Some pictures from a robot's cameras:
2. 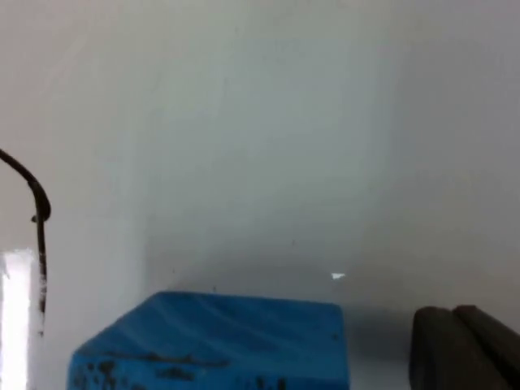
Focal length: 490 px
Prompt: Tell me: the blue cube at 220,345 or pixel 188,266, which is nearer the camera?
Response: blue cube at 220,345

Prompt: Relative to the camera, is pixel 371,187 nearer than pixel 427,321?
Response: No

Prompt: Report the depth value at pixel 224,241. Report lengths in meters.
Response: 0.139

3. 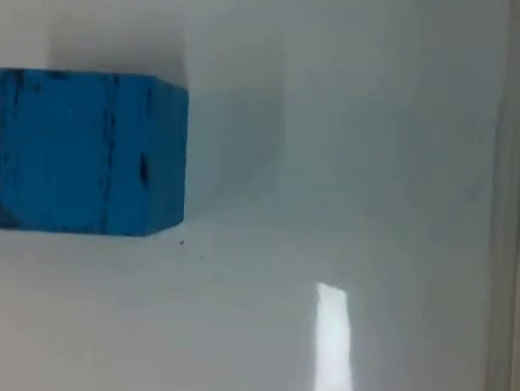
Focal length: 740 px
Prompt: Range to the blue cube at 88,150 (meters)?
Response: 0.235

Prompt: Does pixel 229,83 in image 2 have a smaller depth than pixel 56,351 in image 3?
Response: Yes

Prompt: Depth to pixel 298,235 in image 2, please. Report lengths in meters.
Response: 0.136

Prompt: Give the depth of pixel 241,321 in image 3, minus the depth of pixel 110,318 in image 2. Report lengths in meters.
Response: 0.136

